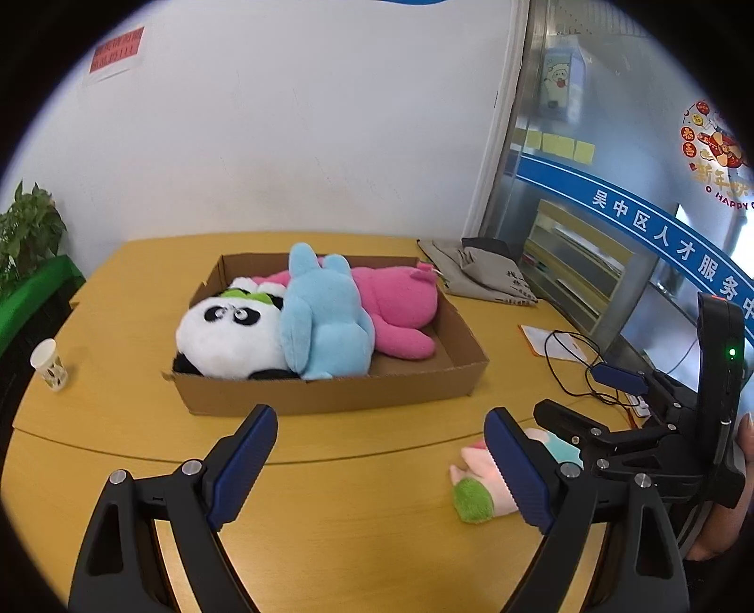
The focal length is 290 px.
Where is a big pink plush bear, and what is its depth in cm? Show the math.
Position in the image: (399, 296)
Endpoints: (394, 267), (400, 357)
Size in the image = √((400 - 394)² + (357 - 267)²) = 90 px
Real size ≈ 16.0 cm
Distance from the camera = focal length × real size / size in the image = 290 × 16.0 / 90 = 51.6 cm
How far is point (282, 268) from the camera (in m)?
0.58
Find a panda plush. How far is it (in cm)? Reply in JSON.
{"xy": [226, 337], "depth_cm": 29.1}
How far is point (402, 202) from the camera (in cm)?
94.5
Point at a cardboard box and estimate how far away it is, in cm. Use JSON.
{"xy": [451, 373], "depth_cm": 39.1}
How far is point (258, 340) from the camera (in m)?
0.31
